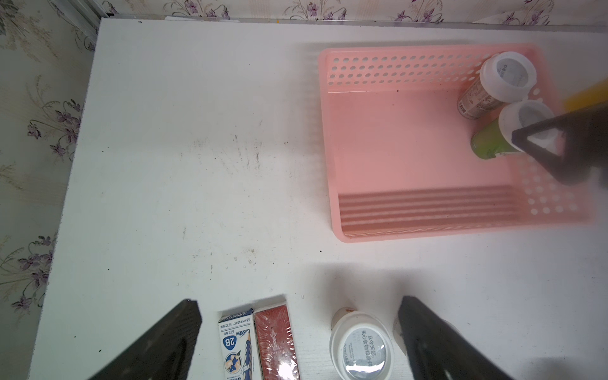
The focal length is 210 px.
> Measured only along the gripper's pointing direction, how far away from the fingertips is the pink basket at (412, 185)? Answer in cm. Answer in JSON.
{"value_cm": 25.2}
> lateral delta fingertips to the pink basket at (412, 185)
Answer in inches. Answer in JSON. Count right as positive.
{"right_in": 7.3}
